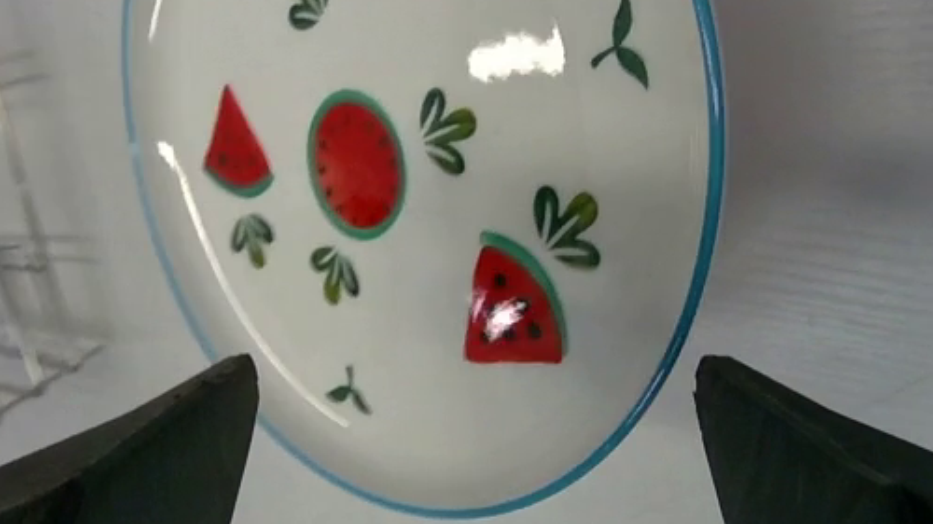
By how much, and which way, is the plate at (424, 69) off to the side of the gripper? Left by 0.5 inches.
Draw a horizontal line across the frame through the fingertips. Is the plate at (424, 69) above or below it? Above.
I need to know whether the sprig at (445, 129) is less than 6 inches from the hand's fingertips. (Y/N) Y.
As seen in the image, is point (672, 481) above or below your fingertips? Below.
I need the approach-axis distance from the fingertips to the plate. 3.0 inches.
